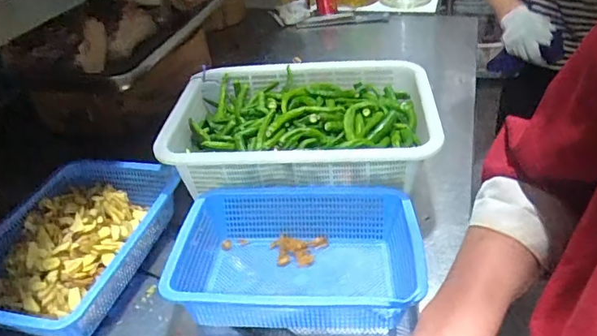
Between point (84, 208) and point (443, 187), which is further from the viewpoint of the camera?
point (443, 187)

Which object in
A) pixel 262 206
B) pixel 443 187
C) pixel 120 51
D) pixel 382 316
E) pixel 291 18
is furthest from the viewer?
pixel 291 18

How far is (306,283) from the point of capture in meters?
0.66

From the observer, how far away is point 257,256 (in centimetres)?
72.0

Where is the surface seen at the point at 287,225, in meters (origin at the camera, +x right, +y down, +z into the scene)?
(-0.017, 0.087, 0.735)

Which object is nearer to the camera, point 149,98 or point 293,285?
point 293,285

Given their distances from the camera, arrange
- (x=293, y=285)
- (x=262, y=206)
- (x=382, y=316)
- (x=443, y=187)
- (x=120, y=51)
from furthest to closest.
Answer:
(x=120, y=51) → (x=443, y=187) → (x=262, y=206) → (x=293, y=285) → (x=382, y=316)

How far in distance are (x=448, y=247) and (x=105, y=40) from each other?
2.371 feet

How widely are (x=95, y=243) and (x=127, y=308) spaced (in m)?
0.11

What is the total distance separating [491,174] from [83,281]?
0.54 m

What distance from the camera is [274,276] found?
682 mm

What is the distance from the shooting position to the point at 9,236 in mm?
737

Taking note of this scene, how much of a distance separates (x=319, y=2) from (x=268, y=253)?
1.02 metres

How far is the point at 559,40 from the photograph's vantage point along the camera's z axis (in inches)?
38.37

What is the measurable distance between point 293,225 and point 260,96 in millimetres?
290

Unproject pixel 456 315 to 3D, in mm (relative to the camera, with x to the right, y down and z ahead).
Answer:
(108, 101, 328)

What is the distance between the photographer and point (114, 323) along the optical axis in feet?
2.14

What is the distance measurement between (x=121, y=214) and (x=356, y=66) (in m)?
0.49

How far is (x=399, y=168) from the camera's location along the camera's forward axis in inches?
27.43

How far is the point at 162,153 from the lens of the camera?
2.348 feet

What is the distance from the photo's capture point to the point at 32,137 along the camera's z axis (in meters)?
1.09

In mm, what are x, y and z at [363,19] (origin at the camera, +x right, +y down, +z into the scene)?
(198, -453, 1482)

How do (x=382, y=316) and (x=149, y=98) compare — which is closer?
(x=382, y=316)
